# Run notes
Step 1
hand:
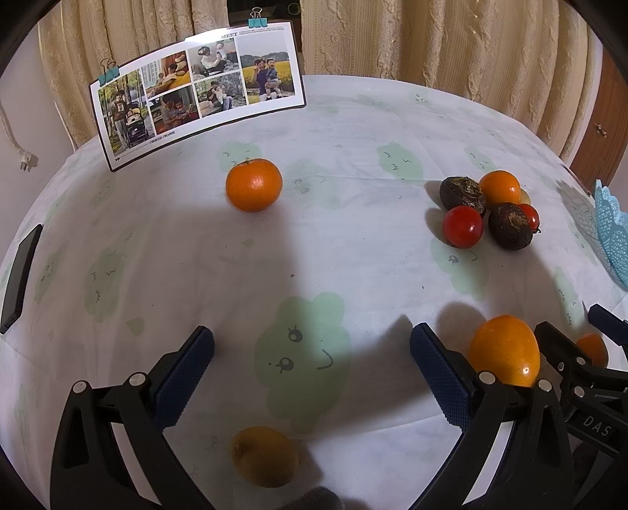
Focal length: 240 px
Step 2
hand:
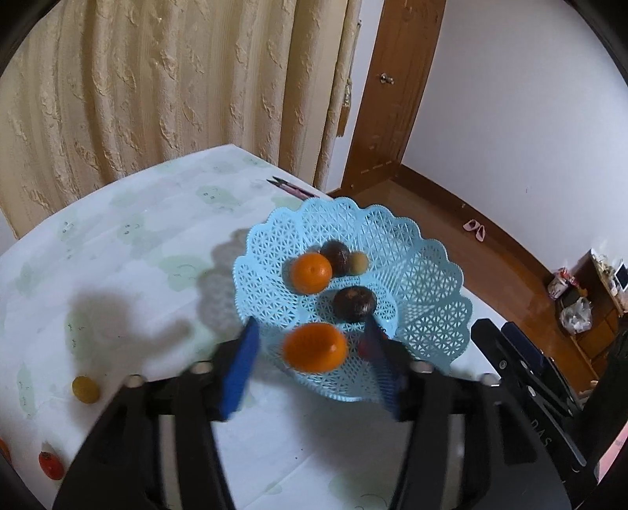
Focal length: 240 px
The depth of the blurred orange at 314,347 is 5.3 inches.
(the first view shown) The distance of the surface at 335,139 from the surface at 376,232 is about 5.3 inches.
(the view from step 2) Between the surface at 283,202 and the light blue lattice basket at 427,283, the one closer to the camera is the light blue lattice basket at 427,283.
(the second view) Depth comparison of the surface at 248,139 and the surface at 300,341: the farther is the surface at 248,139.
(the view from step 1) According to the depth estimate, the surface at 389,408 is 3.6 inches from the camera.
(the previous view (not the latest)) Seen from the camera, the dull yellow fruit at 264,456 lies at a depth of 2.5 inches.
